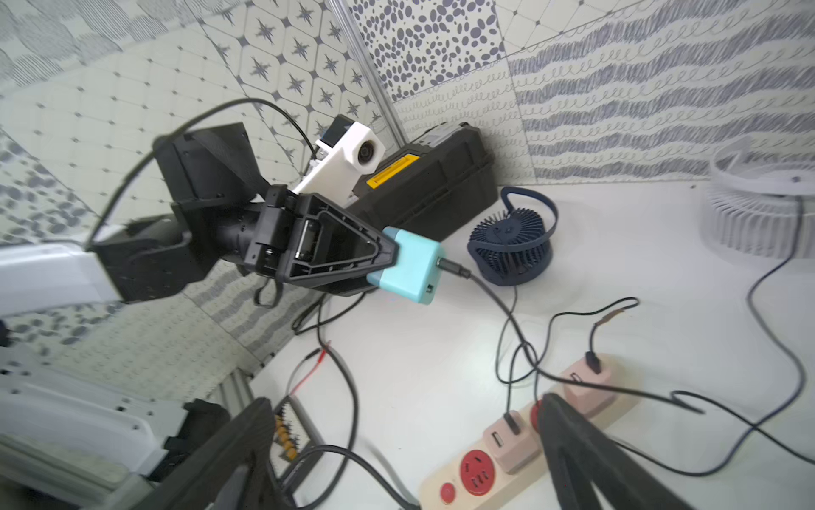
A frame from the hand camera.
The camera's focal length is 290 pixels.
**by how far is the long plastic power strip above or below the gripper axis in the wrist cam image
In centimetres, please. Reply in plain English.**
Moving 23.5 cm down aligns it.

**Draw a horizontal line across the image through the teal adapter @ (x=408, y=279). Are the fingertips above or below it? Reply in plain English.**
The fingertips appear below the teal adapter @ (x=408, y=279) in the image.

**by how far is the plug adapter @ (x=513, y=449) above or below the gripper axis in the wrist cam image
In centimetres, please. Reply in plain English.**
Moving 20.5 cm down aligns it.

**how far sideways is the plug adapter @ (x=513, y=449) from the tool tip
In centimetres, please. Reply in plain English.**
From here, 10.9 cm to the right.

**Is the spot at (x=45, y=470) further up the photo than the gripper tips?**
No.

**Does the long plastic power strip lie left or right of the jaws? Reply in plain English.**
From what I can see, right.

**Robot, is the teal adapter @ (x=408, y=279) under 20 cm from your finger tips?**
yes

